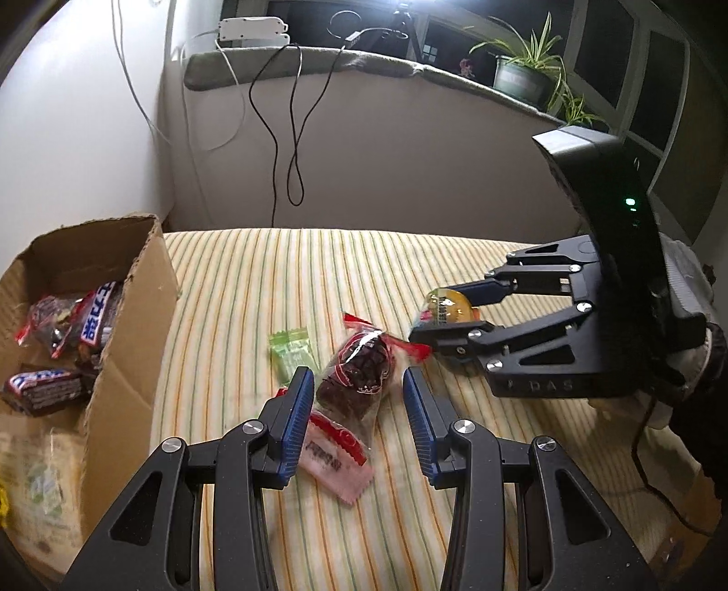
Question: Which is further into the scene, the green candy at x=290, y=353 or the surface at x=498, y=368?
Answer: The green candy at x=290, y=353

Question: Between the surface at x=485, y=162 and the cardboard box at x=136, y=318, which is further from where the shot was taken?
Answer: The surface at x=485, y=162

Question: What's the depth of the dark red wrapped snack at x=359, y=377 in this frame?
Answer: Approximately 12.8cm

Question: Along the viewing direction, how far away is the pink packet at x=335, y=454?
Answer: Approximately 12.2cm

